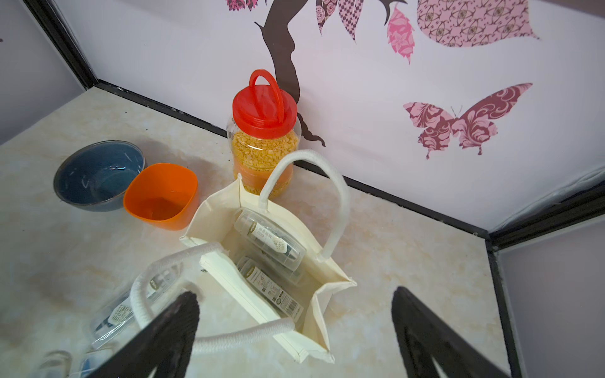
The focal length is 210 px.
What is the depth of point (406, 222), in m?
0.507
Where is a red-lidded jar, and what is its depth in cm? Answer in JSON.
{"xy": [263, 128], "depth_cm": 33.3}
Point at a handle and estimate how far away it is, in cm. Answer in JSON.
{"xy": [307, 155], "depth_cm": 22.4}
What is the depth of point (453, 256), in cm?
47.8
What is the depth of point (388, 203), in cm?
53.0
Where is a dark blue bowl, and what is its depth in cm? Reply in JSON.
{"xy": [95, 175], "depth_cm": 43.2}
